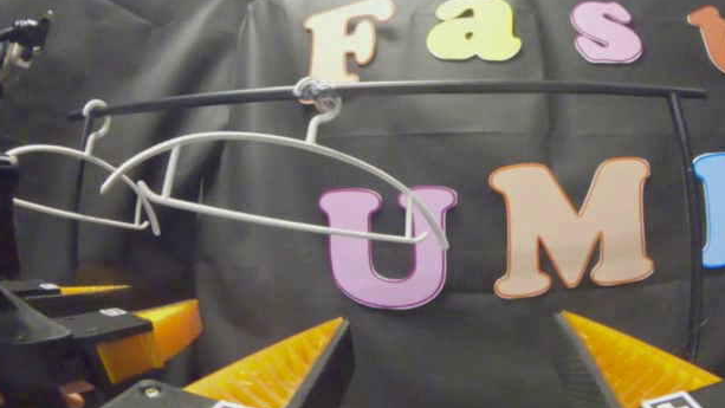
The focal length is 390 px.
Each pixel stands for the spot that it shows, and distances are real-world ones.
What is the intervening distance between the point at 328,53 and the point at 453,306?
761 mm

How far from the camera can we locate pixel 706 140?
1.956ft

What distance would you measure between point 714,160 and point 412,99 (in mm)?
751

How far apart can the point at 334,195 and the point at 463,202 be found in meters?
0.283

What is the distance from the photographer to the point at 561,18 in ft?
2.537

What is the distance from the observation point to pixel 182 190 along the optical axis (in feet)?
2.537

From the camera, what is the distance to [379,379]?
755 millimetres

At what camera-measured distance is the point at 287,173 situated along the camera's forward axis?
2.882 ft

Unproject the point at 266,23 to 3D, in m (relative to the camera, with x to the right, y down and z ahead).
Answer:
(-0.327, -0.611, 1.018)

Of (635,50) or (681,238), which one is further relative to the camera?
(635,50)

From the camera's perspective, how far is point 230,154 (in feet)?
2.902

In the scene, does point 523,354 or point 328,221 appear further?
point 328,221

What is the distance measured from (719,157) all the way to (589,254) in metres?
0.436

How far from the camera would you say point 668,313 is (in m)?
0.580

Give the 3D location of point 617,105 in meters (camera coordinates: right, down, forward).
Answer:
(0.571, -0.246, 0.681)

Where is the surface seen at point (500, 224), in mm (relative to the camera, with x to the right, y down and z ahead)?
(276, 50, 722)

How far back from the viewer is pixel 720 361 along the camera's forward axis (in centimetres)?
50.1

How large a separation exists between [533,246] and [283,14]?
3.329ft

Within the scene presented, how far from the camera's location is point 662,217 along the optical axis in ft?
2.010

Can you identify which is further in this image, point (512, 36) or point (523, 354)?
point (512, 36)

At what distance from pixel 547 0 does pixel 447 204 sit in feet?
2.310
